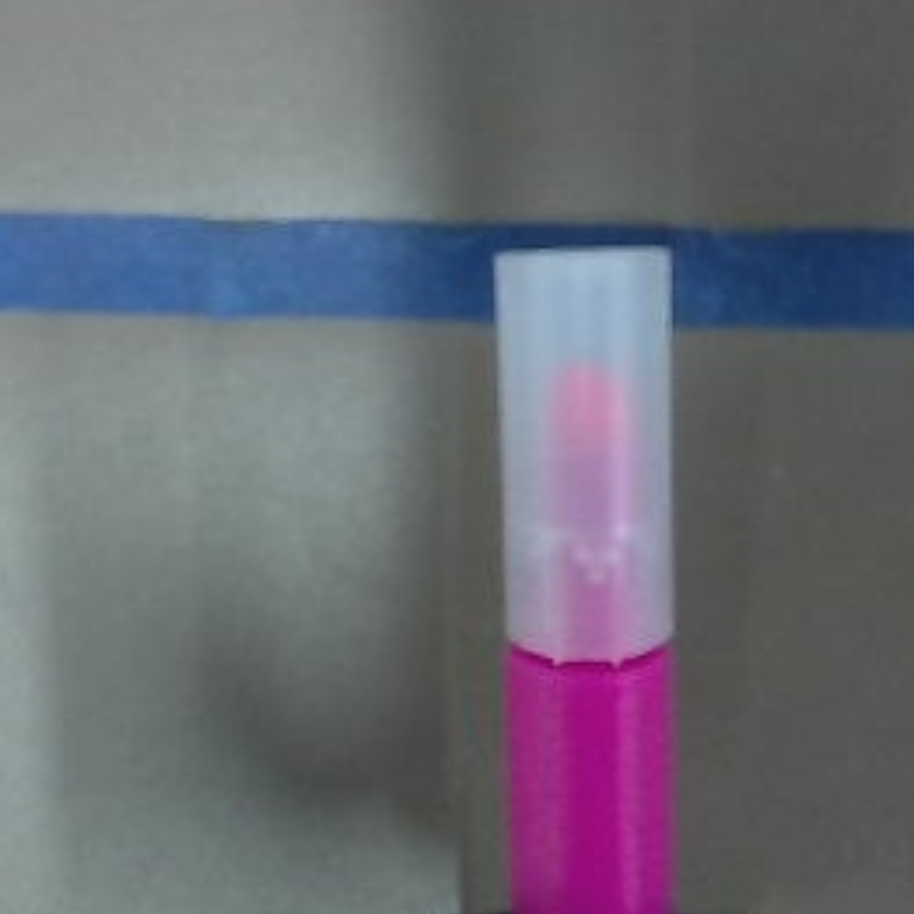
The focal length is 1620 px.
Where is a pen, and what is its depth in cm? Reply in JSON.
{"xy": [583, 313], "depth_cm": 14.6}
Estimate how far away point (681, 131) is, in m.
0.174
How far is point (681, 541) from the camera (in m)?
0.180
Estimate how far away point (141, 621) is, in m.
0.184
